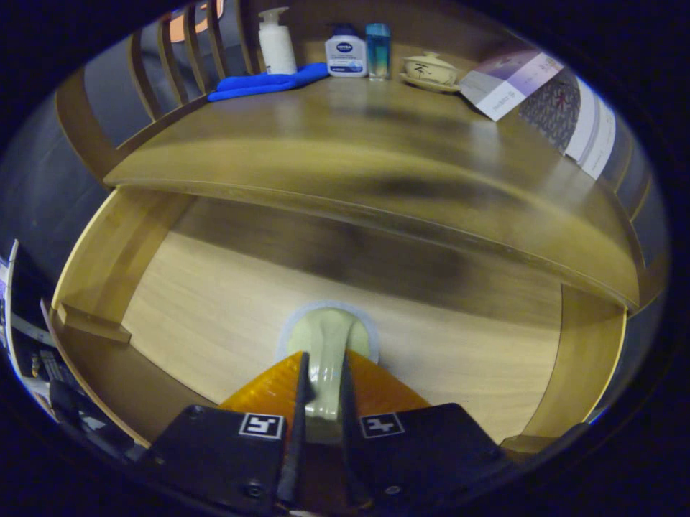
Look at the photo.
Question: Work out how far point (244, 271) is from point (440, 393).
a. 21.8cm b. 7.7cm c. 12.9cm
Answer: a

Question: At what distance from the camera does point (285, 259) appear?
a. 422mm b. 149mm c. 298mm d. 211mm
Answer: d

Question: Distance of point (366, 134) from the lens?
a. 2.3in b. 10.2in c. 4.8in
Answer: c

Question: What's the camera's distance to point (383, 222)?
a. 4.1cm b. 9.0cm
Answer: b

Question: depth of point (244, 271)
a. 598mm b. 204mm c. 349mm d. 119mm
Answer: b

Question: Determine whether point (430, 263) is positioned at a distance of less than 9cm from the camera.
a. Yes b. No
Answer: b

